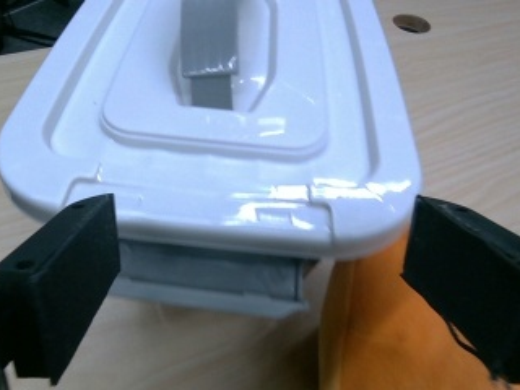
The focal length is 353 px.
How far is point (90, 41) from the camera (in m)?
0.18
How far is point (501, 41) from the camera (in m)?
0.46
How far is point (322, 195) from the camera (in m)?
0.13
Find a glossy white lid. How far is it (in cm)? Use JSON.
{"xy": [211, 155], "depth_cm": 14.2}
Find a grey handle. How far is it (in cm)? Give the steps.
Pixel: (211, 55)
Opposite edges: (180, 54), (238, 54)
Size in the image = 238 − 180 = 58 px
Actual size ≈ 2.5 cm
Distance from the camera = focal length × actual size ÷ size in the image = 353 × 2.5 ÷ 58 = 15.2 cm
